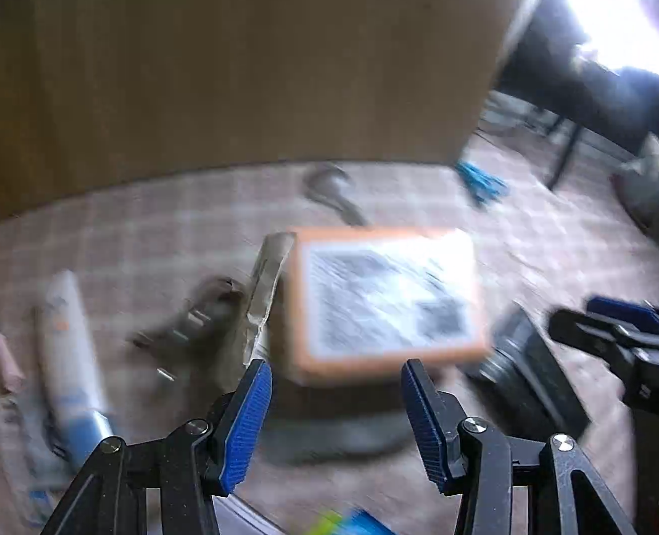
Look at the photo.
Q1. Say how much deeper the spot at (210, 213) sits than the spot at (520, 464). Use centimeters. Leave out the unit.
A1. 14.3

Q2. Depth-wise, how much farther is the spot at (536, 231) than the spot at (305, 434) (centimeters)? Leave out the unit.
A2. 9.9

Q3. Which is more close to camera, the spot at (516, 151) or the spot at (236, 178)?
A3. spot at (236, 178)

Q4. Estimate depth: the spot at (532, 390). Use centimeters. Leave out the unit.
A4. 16.6

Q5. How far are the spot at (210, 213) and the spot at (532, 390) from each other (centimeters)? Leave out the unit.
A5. 25.3

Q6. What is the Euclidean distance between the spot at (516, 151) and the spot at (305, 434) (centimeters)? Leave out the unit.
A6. 36.5

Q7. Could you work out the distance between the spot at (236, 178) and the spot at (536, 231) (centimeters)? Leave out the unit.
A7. 26.7

